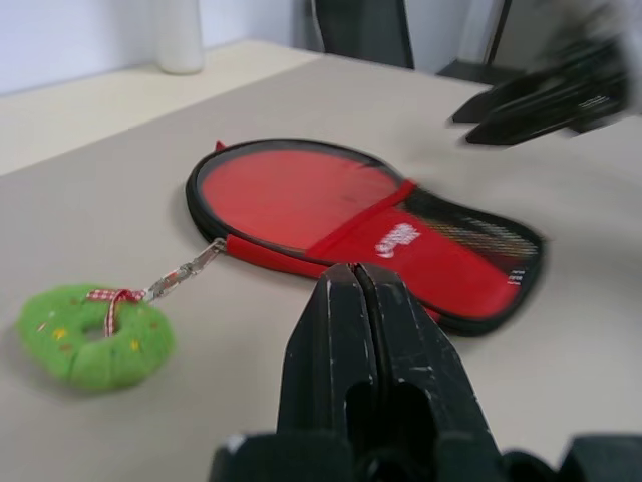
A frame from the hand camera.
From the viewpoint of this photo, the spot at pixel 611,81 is twenty-two centimetres away.
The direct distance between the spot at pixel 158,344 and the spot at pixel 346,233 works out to fourteen centimetres.
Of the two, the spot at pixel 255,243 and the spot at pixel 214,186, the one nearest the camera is the spot at pixel 255,243.
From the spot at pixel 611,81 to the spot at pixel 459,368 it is twenty-four centimetres.
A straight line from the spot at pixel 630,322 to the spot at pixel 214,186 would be thirty centimetres long.
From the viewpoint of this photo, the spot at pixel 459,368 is six centimetres away.
